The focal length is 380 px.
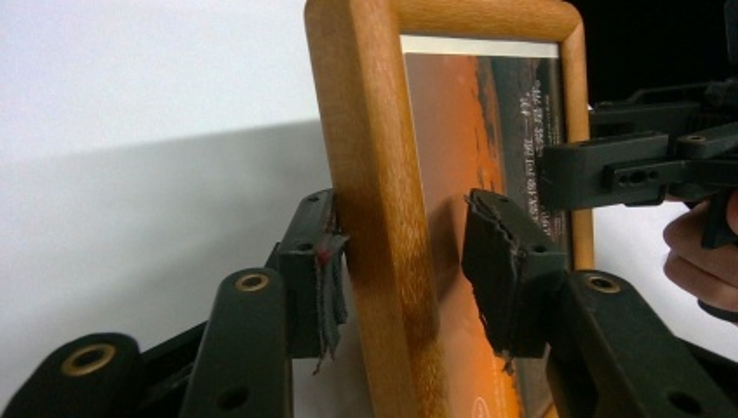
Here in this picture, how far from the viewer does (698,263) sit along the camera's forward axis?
177 mm

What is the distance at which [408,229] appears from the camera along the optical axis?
8.5cm

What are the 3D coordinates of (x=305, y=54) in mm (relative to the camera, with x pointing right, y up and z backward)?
(-42, 102, -249)

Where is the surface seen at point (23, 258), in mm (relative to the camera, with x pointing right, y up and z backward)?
(-112, -16, -122)

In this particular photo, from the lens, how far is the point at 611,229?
311 millimetres

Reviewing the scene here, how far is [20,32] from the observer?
6.51 inches

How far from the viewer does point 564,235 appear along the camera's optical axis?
6.33 inches

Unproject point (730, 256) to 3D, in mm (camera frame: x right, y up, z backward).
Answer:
(158, -21, -165)

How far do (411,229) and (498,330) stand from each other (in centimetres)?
2.9

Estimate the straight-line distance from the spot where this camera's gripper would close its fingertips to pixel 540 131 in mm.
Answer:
72

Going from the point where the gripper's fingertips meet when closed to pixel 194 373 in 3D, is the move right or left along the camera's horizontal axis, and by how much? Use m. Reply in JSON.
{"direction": "left", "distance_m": 0.034}

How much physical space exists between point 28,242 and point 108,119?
0.204 ft

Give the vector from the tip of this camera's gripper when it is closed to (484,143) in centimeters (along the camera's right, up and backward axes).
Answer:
(2.6, 2.2, -0.5)

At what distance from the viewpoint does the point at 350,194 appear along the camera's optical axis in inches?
3.53

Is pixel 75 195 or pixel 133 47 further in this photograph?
pixel 133 47

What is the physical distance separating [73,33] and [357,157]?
0.180m

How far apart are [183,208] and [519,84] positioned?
0.138 meters

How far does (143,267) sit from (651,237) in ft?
1.272

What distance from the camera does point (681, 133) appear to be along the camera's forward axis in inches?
6.76

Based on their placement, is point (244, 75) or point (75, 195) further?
point (244, 75)

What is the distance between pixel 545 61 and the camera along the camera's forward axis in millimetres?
145

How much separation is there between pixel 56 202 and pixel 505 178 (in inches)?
6.25

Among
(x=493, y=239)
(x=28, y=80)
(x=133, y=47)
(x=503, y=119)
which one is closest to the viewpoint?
(x=493, y=239)

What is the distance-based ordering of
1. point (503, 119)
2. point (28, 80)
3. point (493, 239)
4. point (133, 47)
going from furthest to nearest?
point (133, 47) → point (28, 80) → point (503, 119) → point (493, 239)

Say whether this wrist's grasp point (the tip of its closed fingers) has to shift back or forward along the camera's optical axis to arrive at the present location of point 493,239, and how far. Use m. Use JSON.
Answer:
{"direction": "back", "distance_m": 0.028}

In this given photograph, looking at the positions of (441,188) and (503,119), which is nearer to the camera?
(441,188)

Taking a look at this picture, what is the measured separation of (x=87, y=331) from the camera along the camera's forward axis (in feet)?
0.390
